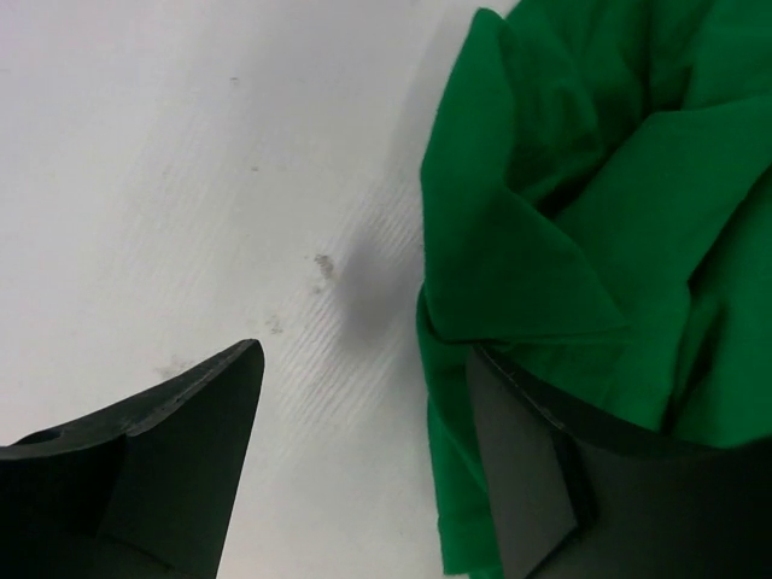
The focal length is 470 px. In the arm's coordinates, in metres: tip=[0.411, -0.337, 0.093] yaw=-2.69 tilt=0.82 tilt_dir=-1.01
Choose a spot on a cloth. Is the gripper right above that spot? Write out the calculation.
Cloth: at (596, 174)
Going straight down, the gripper lands at: (384, 326)
Error right in the picture ≈ 0.076 m
Error up in the picture ≈ 0.059 m
Picture right, in the arm's axes = (cos(yaw), sin(yaw)) = (cos(-2.69), sin(-2.69)) = (-0.900, -0.436)
Picture up, in the arm's axes = (-sin(yaw), cos(yaw)) = (0.436, -0.900)
Move = error right × picture right + error up × picture up = 0.076 × (-0.900, -0.436) + 0.059 × (0.436, -0.900) = (-0.043, -0.086) m
Target = tip + move = (0.411, -0.337) + (-0.043, -0.086) = (0.368, -0.423) m
Length of the move = √((-0.043)² + (-0.086)²) = 0.096 m
Lined up (within 0.02 m)? 0.096 ≥ 0.02, so no
